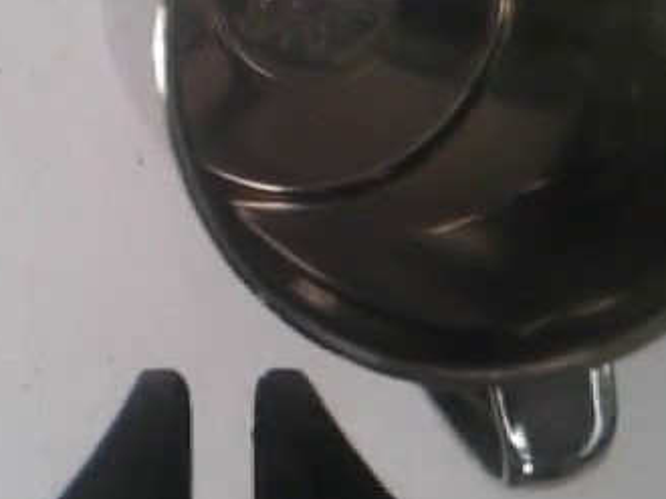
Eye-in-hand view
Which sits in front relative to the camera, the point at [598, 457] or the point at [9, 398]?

The point at [9, 398].

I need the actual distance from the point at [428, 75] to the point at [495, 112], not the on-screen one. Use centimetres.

1.5 cm.

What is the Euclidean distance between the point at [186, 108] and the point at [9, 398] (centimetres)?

6.4 cm.

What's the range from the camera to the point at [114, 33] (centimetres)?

17.4 cm.

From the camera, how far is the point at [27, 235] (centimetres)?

17.8 cm.

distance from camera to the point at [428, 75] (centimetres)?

19.5 cm.

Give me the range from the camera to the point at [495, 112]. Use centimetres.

19.7 cm.

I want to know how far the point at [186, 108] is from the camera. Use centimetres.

17.8 cm.

